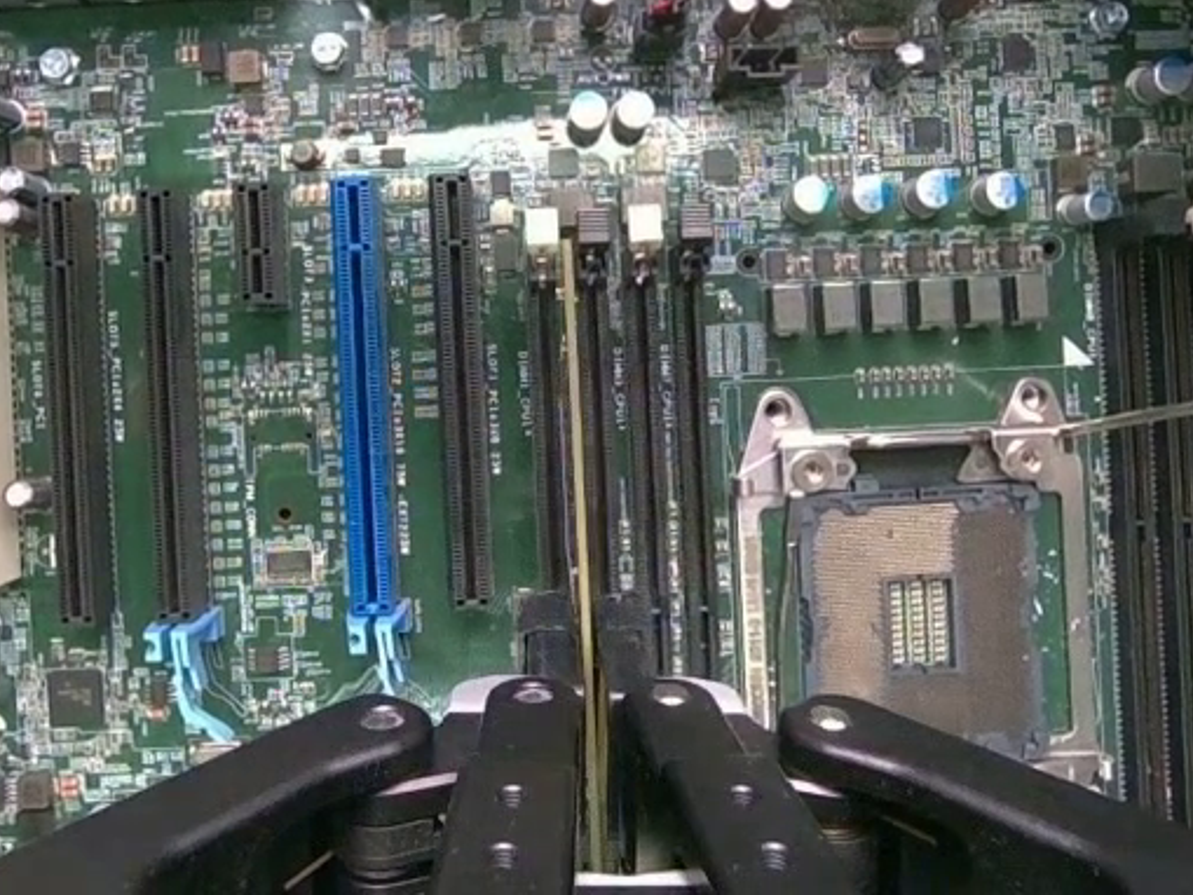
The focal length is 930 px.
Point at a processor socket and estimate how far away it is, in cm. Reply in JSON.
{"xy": [912, 591], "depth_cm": 19.8}
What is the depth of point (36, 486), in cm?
19.0
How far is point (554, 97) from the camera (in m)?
0.201
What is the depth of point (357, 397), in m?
0.192
